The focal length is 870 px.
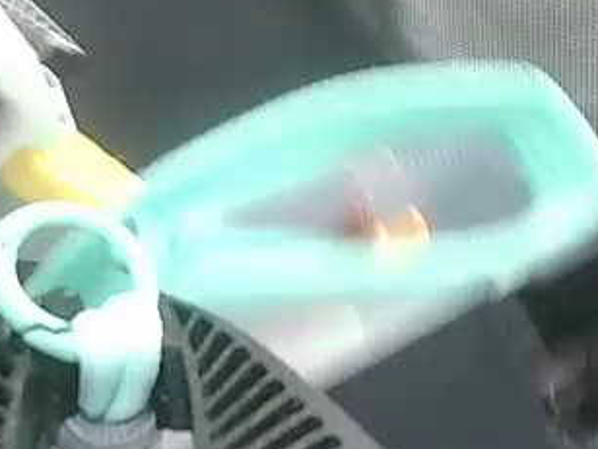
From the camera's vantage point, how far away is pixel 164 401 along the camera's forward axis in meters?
0.121

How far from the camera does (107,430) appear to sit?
0.119m

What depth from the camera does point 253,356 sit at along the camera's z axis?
11.5 cm

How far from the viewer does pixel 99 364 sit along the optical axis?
0.112m

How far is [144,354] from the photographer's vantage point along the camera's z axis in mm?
115

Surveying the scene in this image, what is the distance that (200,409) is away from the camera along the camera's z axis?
0.347 ft
